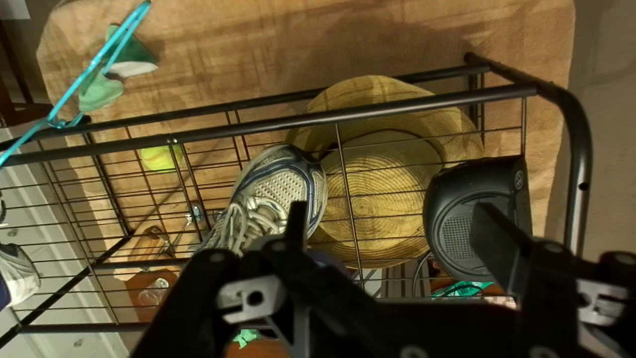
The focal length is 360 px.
> Tell me how far into the scene the straw hat seen at x=378, y=199 sits, measured from the camera.
(a) 30 cm
(b) 79 cm
(c) 49 cm
c
> What is the distance between the straw hat seen at x=378, y=199 and the spot at x=109, y=127, measured point to point?
(a) 76 cm
(b) 47 cm
(c) 29 cm
(d) 121 cm
b
> the depth at the spot at x=536, y=140?
(a) 38 cm
(b) 212 cm
(c) 119 cm
(d) 67 cm
d
> How much farther than the spot at x=109, y=127 is the spot at x=240, y=151 from the camera?
(a) 27 cm
(b) 14 cm
b
> Of the two, the spot at x=311, y=194 and the spot at x=597, y=195, which is closest to the camera?
(a) the spot at x=311, y=194
(b) the spot at x=597, y=195
a
> Which has the larger distance to the camera, the spot at x=179, y=240 or the spot at x=616, y=164?
(a) the spot at x=616, y=164
(b) the spot at x=179, y=240
a
